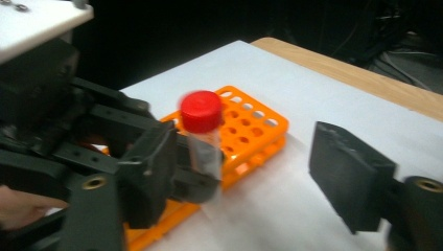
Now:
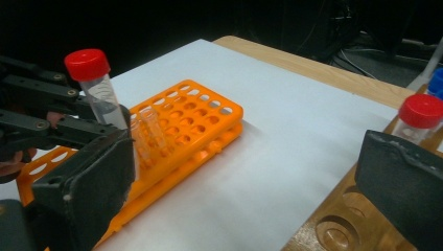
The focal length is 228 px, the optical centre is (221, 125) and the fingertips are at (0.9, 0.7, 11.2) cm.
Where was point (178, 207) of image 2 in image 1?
[216, 220]
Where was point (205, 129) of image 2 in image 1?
[248, 141]
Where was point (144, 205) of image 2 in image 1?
[184, 216]
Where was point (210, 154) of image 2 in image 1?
[252, 167]
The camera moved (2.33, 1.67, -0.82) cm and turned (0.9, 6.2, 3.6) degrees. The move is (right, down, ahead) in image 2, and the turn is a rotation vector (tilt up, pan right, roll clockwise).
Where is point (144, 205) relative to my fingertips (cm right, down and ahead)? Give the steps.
Same point in image 1: (184, 216)
Lens distortion: small
With the camera's turn undone = (184, 216) rotated by (-0.9, -6.2, -3.6) degrees = (164, 225)
Parallax in x = 164 - 144 = 20 px
Pixels from centre = 164 - 221 = -57 px
Depth = (focal length * move right - pixels from centre * move ahead) / parallax = (228 * 2.33 - (-57) * (-0.82)) / 20 = (531.24 - 46.74) / 20 = 484.5 / 20 = 24.2 cm
Right of the camera = (x - centre x) * depth / focal length = (144 - 221) * 24.2 / 228 = -8.2 cm
Down from the camera = (y - centre y) * depth / focal length = (205 - 125) * 24.2 / 228 = 8.5 cm
From the fingertips = (right, down, depth) - fingertips = (-8.2, 8.5, 24.2) - (0.9, 0.7, 11.2) = (-9.1, 7.8, 13.0) cm
Between the fingers? no
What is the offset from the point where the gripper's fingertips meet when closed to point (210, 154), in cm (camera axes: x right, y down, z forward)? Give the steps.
Same point in image 1: (252, 167)
Lens distortion: small
With the camera's turn undone = (252, 167) rotated by (-0.9, -6.2, -3.6) degrees = (230, 169)
Parallax in x = 230 - 210 = 20 px
Pixels from centre = 230 - 221 = 9 px
Depth = (focal length * move right - pixels from centre * move ahead) / parallax = (228 * 2.33 - 9 * (-0.82)) / 20 = (531.24 - (-7.38)) / 20 = 538.62 / 20 = 26.9 cm
Right of the camera = (x - centre x) * depth / focal length = (210 - 221) * 26.9 / 228 = -1.3 cm
Down from the camera = (y - centre y) * depth / focal length = (154 - 125) * 26.9 / 228 = 3.4 cm
From the fingertips = (right, down, depth) - fingertips = (-1.3, 3.4, 26.9) - (0.9, 0.7, 11.2) = (-2.2, 2.7, 15.7) cm
Between the fingers? no
